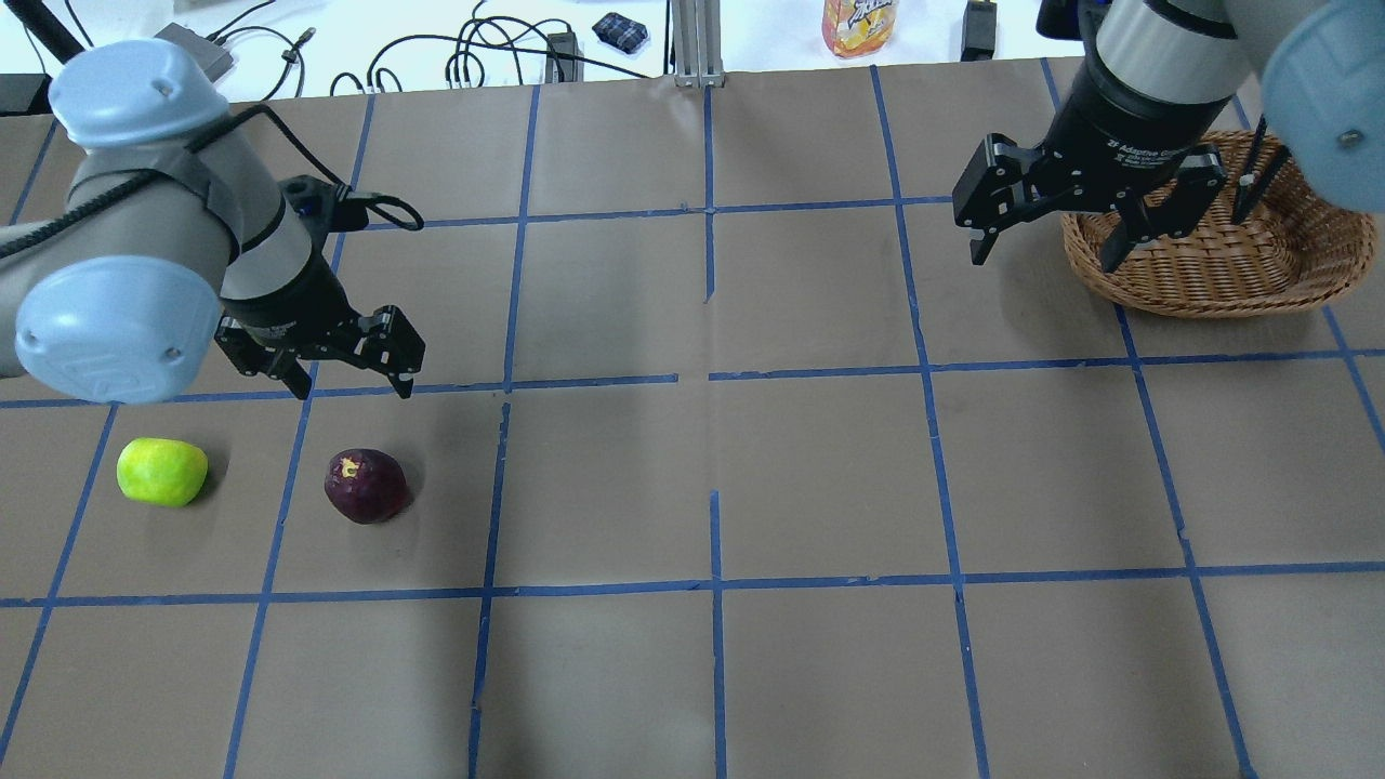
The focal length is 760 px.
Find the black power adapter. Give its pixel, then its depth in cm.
(979, 20), 116.1 cm
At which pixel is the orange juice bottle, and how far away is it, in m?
(851, 28), 1.140 m
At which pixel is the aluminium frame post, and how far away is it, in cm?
(698, 61), 102.8 cm
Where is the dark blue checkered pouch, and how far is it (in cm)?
(623, 34), 120.7 cm
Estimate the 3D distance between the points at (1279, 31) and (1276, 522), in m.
0.703
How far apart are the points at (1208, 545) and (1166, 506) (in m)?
0.051
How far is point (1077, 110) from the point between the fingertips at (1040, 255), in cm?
14.8
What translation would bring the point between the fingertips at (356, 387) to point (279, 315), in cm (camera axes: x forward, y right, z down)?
-14.7, 1.2, -5.1
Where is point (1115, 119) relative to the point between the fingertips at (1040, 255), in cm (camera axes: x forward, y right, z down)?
-15.1, -3.0, -4.4
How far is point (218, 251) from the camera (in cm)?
41.1
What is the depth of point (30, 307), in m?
0.347
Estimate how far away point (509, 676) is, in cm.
76.0
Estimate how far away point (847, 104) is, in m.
1.041
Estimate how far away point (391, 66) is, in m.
1.220
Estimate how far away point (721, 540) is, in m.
0.802
